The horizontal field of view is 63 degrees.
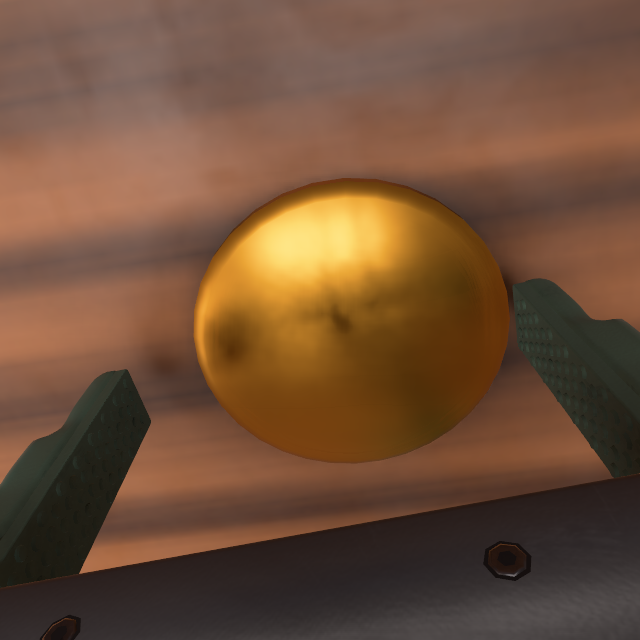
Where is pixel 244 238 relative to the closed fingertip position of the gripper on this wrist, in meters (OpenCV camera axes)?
(-0.022, -0.034, -0.002)

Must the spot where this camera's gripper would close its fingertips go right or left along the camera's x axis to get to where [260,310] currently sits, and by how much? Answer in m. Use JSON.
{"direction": "left", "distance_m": 0.018}

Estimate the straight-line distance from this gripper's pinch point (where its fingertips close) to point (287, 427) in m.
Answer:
0.038

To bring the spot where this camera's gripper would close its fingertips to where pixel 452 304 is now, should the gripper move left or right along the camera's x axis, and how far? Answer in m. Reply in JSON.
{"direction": "right", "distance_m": 0.040}

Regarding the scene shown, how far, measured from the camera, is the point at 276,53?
0.137m

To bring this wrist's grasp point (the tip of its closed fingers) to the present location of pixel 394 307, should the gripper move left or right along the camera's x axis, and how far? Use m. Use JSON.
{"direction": "right", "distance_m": 0.022}

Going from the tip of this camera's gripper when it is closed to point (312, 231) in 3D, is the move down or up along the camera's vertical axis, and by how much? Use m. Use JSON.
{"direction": "up", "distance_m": 0.036}

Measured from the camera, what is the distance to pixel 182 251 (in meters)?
0.160

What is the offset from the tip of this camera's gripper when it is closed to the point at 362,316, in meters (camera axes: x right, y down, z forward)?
(0.013, -0.012, 0.008)

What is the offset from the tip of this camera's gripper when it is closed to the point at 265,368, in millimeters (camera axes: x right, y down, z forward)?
(-18, 5, 16)

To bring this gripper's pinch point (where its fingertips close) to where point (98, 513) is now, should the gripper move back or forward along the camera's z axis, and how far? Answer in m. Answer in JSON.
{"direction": "back", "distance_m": 0.028}

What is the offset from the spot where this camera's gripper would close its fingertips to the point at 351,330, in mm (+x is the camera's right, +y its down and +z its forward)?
(10, -7, 10)

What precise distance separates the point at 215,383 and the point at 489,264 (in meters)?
0.093

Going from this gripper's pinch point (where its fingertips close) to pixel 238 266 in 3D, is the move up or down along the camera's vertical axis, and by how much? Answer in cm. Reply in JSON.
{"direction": "up", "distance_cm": 2.6}

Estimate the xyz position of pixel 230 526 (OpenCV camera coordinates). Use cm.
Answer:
(-3.6, 8.2, 20.9)

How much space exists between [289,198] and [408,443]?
0.093m

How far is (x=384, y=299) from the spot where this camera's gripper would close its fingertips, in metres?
0.026

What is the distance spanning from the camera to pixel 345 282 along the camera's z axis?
156mm

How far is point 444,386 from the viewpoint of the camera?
0.562 ft
